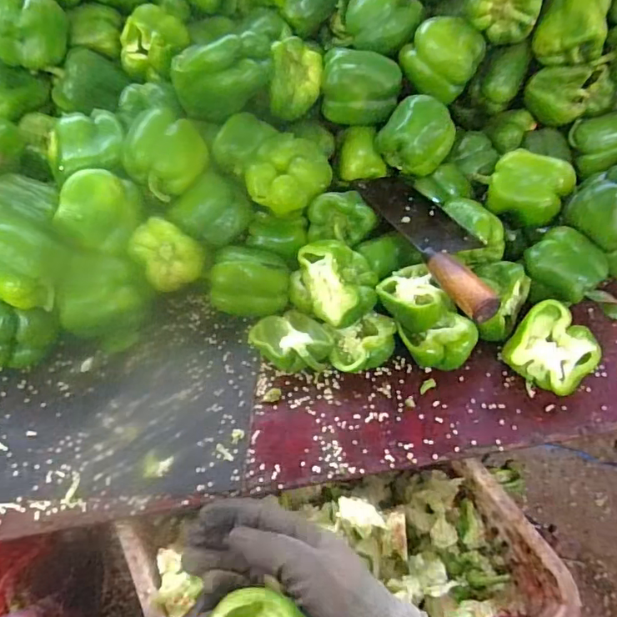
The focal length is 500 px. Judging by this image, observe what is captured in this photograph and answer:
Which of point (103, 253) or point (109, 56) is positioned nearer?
point (103, 253)

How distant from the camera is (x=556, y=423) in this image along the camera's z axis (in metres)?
0.551

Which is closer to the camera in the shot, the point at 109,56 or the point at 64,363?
the point at 64,363

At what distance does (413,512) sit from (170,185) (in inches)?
18.64

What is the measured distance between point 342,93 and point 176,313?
1.193 ft

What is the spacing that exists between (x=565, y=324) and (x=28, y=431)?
0.613 m

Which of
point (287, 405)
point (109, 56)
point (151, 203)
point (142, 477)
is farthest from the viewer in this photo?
point (109, 56)

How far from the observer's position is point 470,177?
0.670 meters

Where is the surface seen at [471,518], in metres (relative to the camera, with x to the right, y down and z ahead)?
(0.178, 0.229, 0.546)

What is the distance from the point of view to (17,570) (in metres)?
0.728

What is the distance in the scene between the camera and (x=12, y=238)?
0.520 meters

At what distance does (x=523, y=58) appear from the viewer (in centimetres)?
67.5

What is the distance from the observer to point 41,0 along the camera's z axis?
634 mm

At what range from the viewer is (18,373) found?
60.3cm

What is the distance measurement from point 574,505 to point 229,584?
67.2cm

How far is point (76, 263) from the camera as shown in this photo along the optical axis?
572mm

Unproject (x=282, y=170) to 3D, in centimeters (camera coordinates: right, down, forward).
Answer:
(-3.1, -16.5, 59.5)

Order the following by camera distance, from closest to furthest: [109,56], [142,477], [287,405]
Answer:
[142,477]
[287,405]
[109,56]

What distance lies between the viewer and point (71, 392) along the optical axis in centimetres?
58.7

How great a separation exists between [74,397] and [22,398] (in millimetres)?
62

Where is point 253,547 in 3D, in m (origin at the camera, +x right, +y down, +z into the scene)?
(-0.035, 0.153, 0.318)

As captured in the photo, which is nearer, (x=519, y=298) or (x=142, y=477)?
(x=142, y=477)

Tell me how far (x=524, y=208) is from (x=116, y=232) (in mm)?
491
